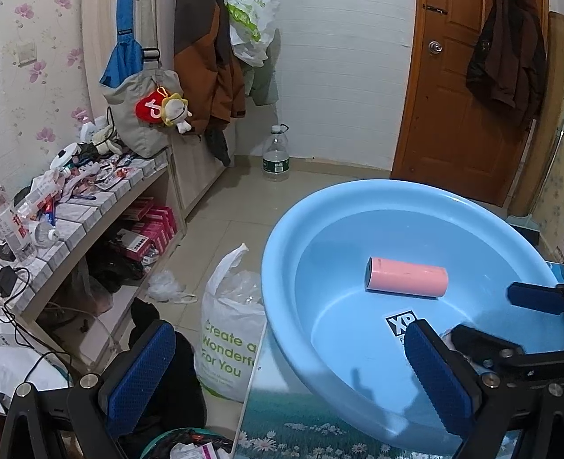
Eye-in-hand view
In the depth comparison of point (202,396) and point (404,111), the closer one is point (202,396).
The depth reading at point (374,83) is 130.1 cm.
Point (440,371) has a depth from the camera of 7.0 cm.
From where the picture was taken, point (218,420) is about 58.7 cm away.
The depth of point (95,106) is 90.0 cm.
